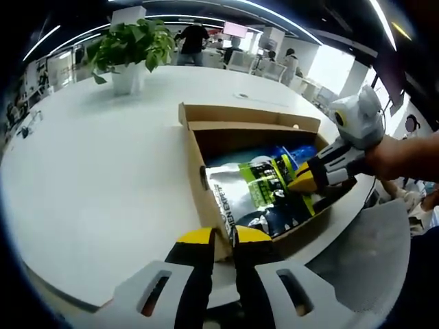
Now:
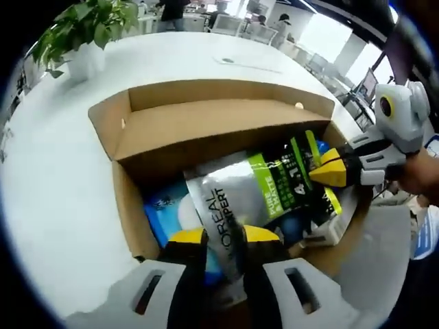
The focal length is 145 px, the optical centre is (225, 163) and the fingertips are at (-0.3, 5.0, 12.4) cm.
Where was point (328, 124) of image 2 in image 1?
[315, 135]
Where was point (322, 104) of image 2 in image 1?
[312, 123]
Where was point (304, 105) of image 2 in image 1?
[299, 126]
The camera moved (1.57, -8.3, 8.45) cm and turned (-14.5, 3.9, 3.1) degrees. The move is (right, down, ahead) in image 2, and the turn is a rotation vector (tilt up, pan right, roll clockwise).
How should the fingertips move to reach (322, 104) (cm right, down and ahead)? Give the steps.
In image 1: (312, 123)
Lens distortion: too large to triangulate
Depth ≈ 20.4 cm
Right of the camera ≈ 17.8 cm
Down from the camera ≈ -10.7 cm
Offset = (right, down, depth) - fingertips = (17.8, -10.7, 20.4) - (-0.3, 5.0, 12.4) = (18.1, -15.7, 8.0) cm
Between the fingers? no
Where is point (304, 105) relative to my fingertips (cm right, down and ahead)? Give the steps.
In image 1: (299, 126)
Lens distortion: too large to triangulate
Depth ≈ 23.7 cm
Right of the camera ≈ 15.5 cm
Down from the camera ≈ -11.2 cm
Offset = (right, down, depth) - fingertips = (15.5, -11.2, 23.7) - (-0.3, 5.0, 12.4) = (15.8, -16.2, 11.3) cm
Between the fingers? no
